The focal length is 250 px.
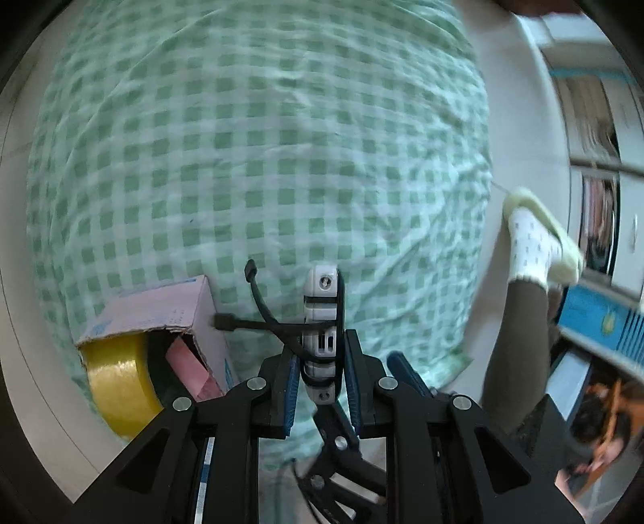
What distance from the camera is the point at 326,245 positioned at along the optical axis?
8.59 inches

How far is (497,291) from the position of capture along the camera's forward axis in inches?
14.82

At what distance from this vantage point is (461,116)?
0.234m

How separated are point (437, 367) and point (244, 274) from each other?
1.075 ft

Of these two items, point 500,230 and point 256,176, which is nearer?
point 256,176

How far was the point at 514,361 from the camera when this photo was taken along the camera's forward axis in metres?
0.215

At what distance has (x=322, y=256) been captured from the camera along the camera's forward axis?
0.219 meters

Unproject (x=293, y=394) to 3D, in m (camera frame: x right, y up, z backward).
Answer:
(-0.011, -0.046, -0.086)

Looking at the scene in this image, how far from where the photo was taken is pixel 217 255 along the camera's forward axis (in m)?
0.186

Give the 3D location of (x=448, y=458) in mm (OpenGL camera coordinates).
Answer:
(36, -53, -49)

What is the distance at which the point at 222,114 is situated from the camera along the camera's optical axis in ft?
0.507

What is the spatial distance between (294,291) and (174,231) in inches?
4.54

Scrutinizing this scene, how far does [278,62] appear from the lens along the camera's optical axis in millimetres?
153

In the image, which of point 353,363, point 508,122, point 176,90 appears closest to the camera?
point 353,363

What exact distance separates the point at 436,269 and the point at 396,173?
0.125 meters

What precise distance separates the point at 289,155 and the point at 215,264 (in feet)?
0.348

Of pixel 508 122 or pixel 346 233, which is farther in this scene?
pixel 508 122

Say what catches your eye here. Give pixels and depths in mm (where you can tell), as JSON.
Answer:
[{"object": "blue box", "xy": [599, 318]}, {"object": "pale floor", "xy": [519, 120]}, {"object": "green-and-white checked cloth", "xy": [262, 161], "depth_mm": 179}]
